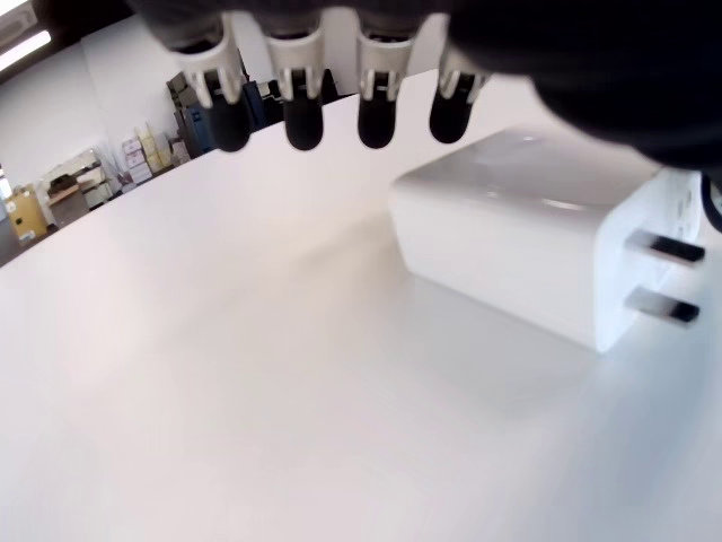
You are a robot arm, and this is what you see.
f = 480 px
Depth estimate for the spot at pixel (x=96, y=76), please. 399.3cm
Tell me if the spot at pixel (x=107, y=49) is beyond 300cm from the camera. yes
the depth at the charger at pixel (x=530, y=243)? 8.8cm
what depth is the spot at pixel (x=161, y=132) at 474.7cm
